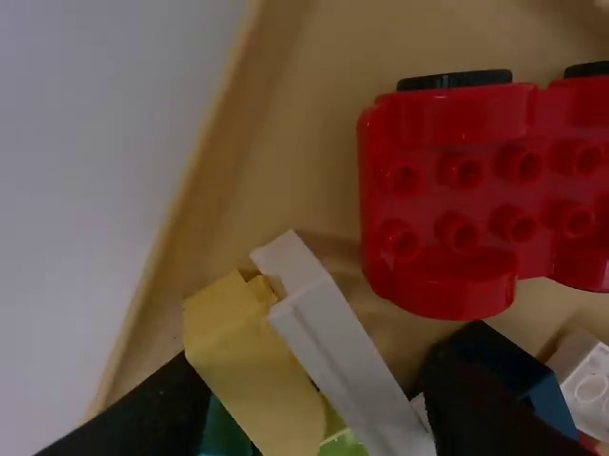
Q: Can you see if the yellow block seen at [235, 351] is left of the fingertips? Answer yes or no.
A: yes
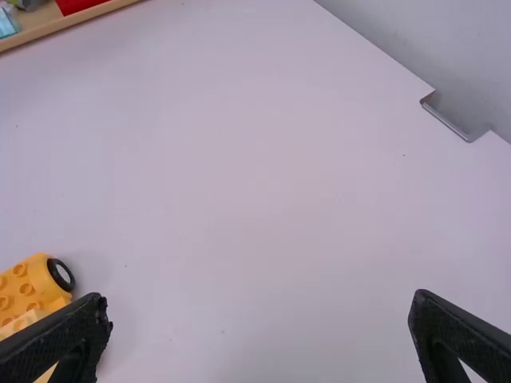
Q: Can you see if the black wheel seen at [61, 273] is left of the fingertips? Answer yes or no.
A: yes
